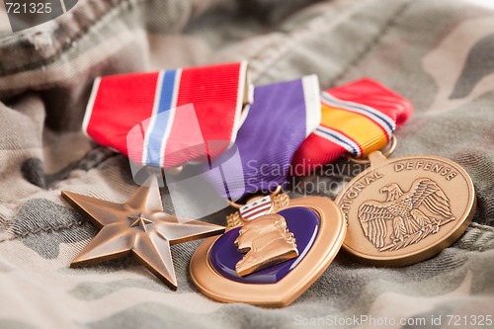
Question: I'm checking: the purple enamel heart at column 274, row 273 further than 9 centimeters from the camera?
A: Yes B: No
Answer: A

Question: Okay, the red white and blue ribbon at column 164, row 114 versus the bronze medal rim at column 287, row 284: which one's closer to the camera?
A: the bronze medal rim B: the red white and blue ribbon
Answer: A

Question: Is the five-pointed bronze star at column 136, row 230 less than 10 centimeters from the camera?
A: No B: Yes
Answer: A

Question: How far would I have to move to get from the purple enamel heart at column 274, row 273 to the red white and blue ribbon at column 164, row 114 in a straight line?
A: 6 centimeters B: 3 centimeters
Answer: A

Question: Determine whether the purple heart medal at column 270, row 220 is positioned at a distance of less than 9 centimeters from the camera.
A: Yes B: No
Answer: B

